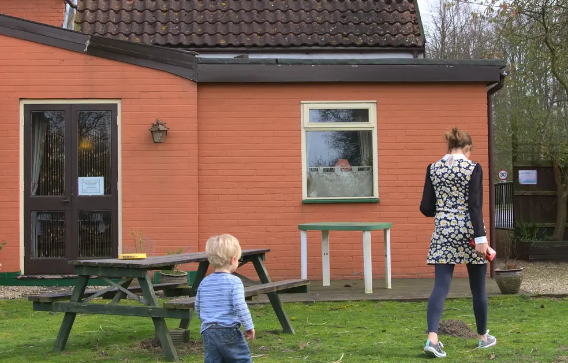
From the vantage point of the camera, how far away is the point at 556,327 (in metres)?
8.00

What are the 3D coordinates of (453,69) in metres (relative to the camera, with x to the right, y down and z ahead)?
(2.29, -1.52, 12.10)

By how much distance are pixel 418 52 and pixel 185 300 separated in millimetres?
8838

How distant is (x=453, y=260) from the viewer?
6.69 metres

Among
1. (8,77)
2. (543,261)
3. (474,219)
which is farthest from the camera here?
(543,261)

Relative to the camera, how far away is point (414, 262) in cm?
1224

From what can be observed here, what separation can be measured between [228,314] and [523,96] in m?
23.9

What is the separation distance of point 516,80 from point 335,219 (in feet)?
56.4

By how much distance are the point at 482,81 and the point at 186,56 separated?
4.00 metres

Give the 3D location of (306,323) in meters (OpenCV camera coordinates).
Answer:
(0.21, 1.35, 8.63)

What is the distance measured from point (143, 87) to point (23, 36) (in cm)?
170

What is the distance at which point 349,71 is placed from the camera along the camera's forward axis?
12.0 meters

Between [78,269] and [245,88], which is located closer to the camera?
[78,269]

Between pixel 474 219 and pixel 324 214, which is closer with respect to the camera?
pixel 474 219

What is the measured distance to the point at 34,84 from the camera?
463 inches

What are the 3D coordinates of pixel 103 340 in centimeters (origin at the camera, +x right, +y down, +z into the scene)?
(-152, 134, 764)

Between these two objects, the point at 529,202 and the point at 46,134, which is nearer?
the point at 46,134

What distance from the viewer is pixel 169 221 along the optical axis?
11.9 m

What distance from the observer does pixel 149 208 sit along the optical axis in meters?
11.8

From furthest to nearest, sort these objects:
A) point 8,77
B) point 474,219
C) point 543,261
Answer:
point 543,261
point 8,77
point 474,219

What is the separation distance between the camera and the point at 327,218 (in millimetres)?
12228

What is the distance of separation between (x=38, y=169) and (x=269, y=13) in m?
5.19

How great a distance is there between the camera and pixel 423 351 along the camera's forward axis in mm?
6738
